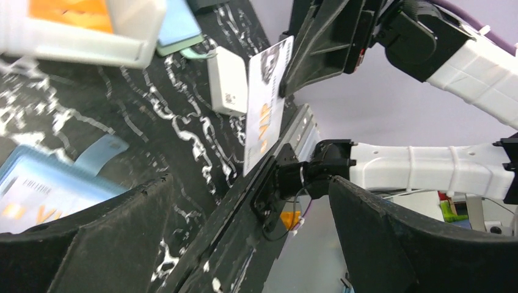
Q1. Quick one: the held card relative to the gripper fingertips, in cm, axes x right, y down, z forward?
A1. (1.0, -4.7, 2.3)

